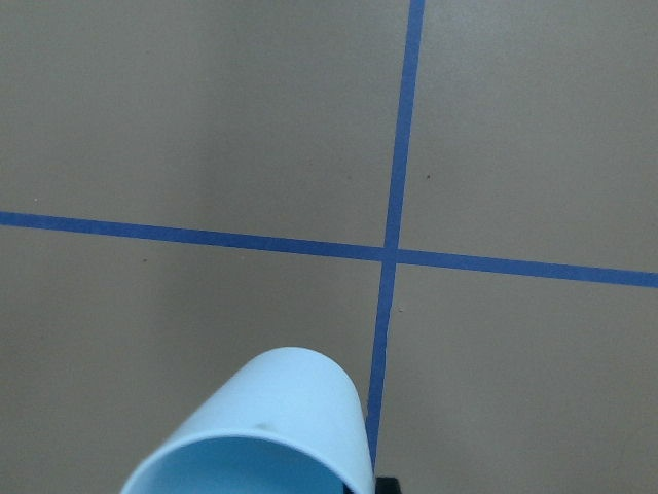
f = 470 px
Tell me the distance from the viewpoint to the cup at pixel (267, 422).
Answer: 12.5 centimeters
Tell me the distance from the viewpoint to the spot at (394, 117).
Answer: 33.1 centimeters
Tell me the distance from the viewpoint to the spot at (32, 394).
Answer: 35.5 centimeters
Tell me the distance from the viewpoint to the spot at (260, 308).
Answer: 34.2 centimeters
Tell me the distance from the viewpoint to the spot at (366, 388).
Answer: 33.8 centimeters
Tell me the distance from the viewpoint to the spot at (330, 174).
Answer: 33.5 centimeters
